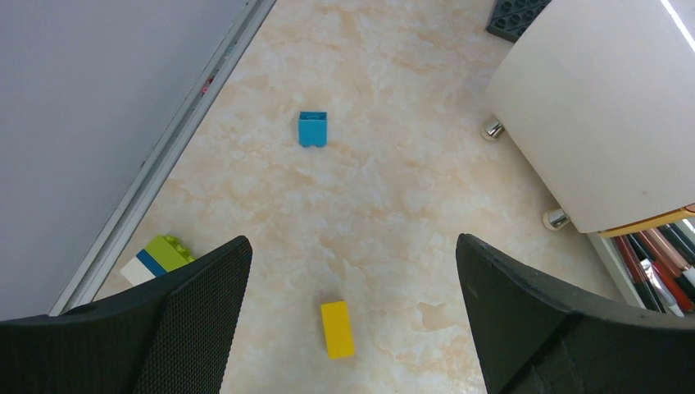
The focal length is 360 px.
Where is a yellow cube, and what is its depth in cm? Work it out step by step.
Location: (333, 309)
Edge pixels: (332, 302), (342, 356)
Apparent size = √((342 − 332)² + (356 − 302)²) = 55 px
Physical size ≈ 5.0 cm
Distance from the camera = focal length × physical size ÷ apparent size = 360 × 5.0 ÷ 55 = 32.7 cm
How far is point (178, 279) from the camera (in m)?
0.096
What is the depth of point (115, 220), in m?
0.414
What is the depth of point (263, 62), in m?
0.436
